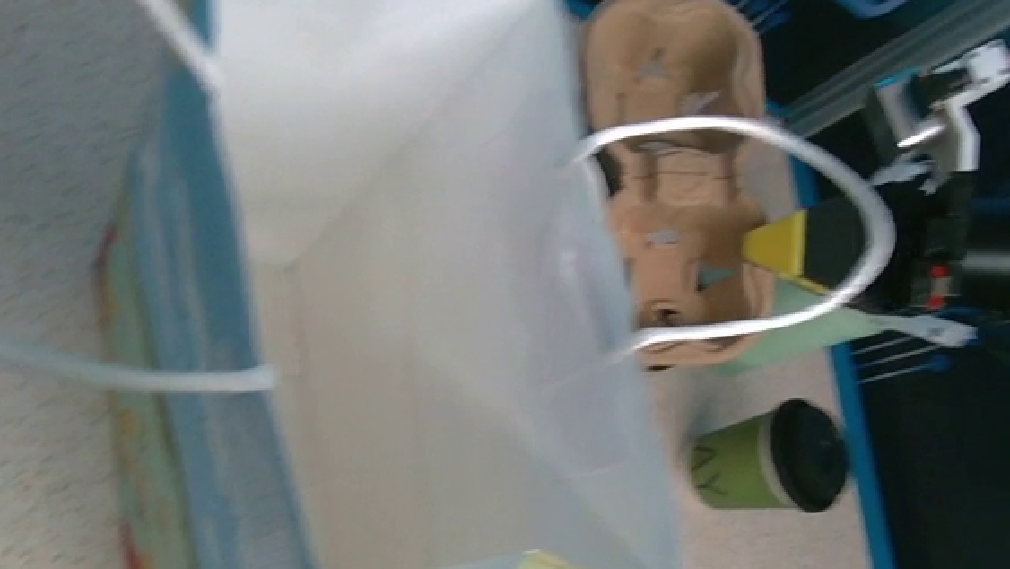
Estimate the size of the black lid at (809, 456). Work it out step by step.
Actual size ≈ 8.4 cm
Opposite edges: (796, 401), (823, 509)
Size in pixels = sqrt((823 - 796)^2 + (509 - 401)^2) = 111 px
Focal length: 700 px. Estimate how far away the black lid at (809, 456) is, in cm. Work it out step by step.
Distance from the camera = focal length * actual size / size in pixels = 700 * 8.4 / 111 = 53.0 cm
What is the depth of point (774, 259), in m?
0.380
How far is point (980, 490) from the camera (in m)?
0.739
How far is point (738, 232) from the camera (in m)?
0.398
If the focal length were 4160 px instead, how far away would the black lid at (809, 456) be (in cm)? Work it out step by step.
Distance from the camera = focal length * actual size / size in pixels = 4160 * 8.4 / 111 = 314.8 cm
